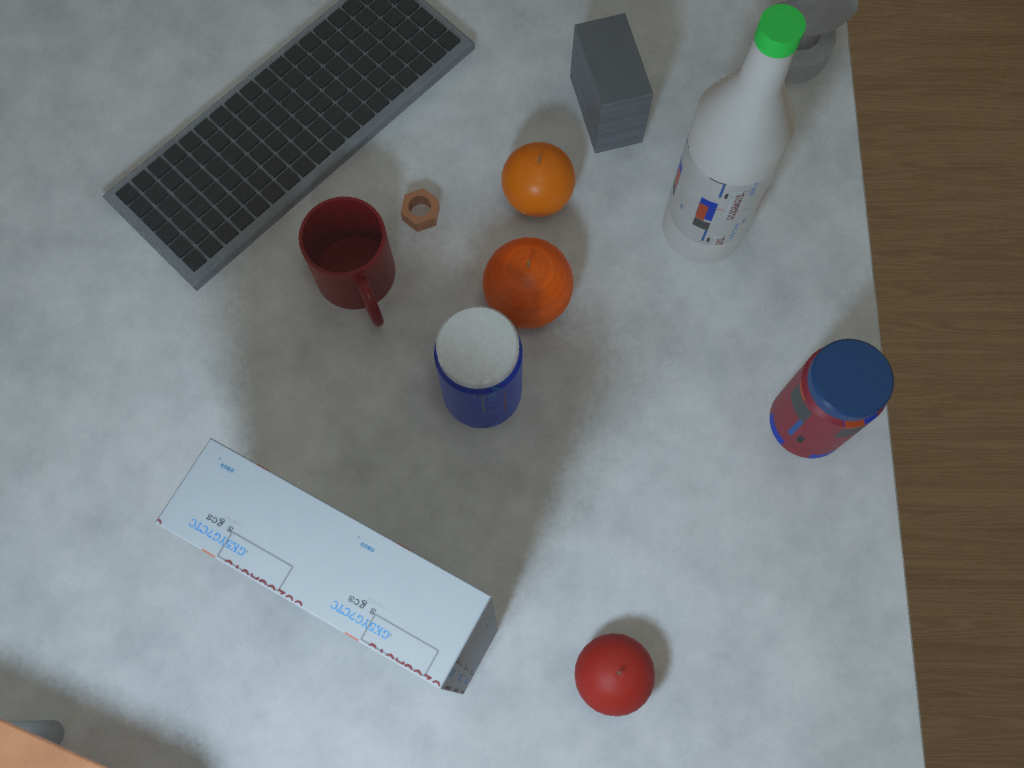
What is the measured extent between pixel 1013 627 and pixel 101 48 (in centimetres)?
157.6

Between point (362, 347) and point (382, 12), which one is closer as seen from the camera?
point (362, 347)

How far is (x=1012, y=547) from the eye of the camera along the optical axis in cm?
174.3

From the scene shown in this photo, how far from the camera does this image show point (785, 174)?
3.234 ft

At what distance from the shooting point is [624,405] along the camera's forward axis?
0.919m

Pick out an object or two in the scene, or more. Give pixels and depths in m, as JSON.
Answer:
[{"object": "jar", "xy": [479, 366], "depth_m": 0.796}]

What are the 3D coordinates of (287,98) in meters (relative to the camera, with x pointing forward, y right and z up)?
(0.992, -0.213, 0.271)

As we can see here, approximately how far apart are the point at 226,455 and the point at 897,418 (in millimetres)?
1454

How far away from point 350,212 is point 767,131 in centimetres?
36.4

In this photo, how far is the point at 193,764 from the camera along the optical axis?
83.2 centimetres

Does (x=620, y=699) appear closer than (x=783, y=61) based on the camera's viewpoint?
No

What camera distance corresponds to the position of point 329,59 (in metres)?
1.007

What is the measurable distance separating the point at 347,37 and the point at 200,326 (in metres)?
0.318

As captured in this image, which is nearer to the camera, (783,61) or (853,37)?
(783,61)

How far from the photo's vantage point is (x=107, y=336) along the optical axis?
36.97 inches

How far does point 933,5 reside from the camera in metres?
2.059

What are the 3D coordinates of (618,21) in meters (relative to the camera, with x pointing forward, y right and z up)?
(0.939, 0.096, 0.326)

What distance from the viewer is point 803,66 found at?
0.984m
